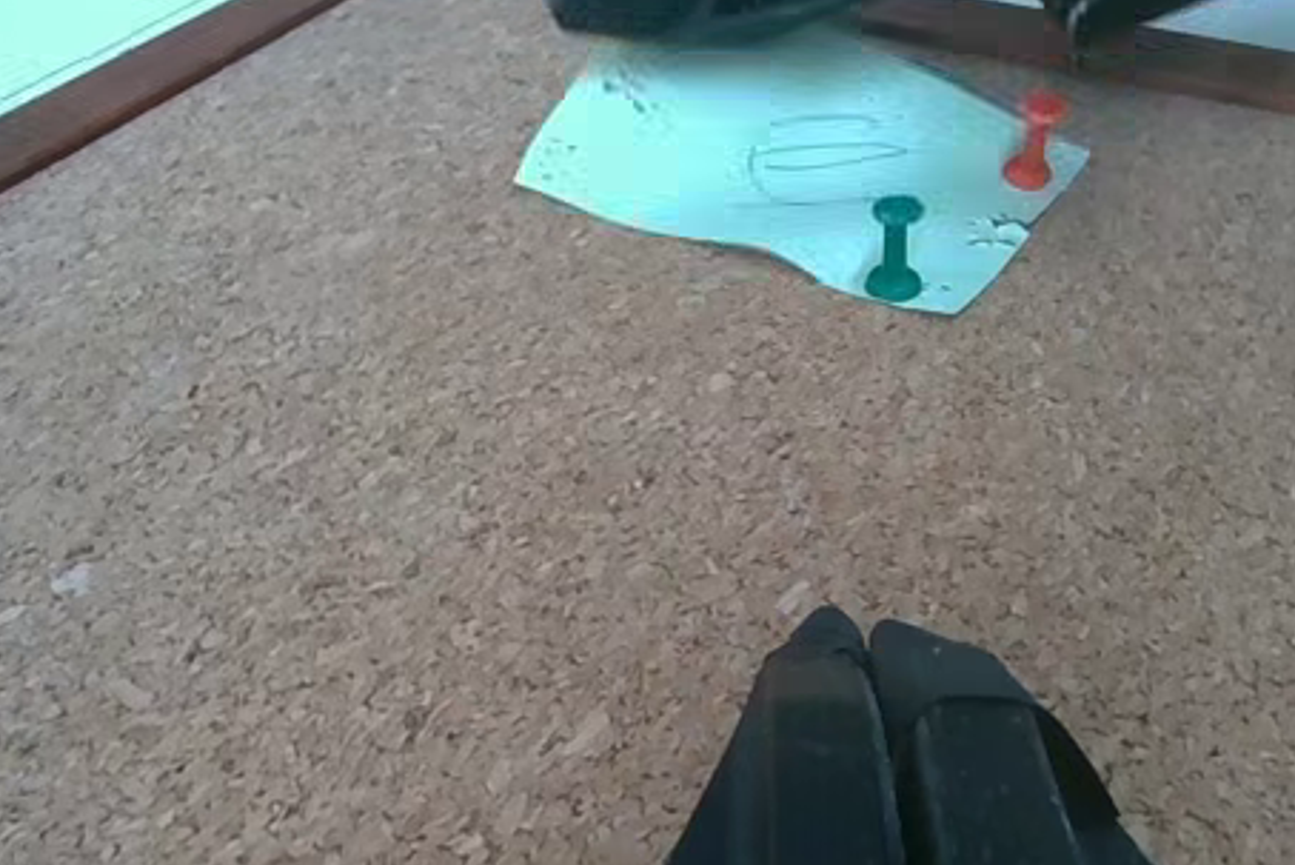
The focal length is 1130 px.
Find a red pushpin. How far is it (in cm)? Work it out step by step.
Position in the image: (1045, 107)
Opposite edges: (1024, 185), (1048, 91)
Size in the image = √((1048 - 1024)² + (185 - 91)²) = 97 px
True size ≈ 1.4 cm
Depth = focal length · true size / size in the image = 1130 · 1.4 / 97 = 16.3 cm
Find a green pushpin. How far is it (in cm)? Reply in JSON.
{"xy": [894, 278], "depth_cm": 15.3}
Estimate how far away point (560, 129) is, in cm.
18.3
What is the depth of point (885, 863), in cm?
6.7
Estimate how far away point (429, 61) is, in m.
0.204
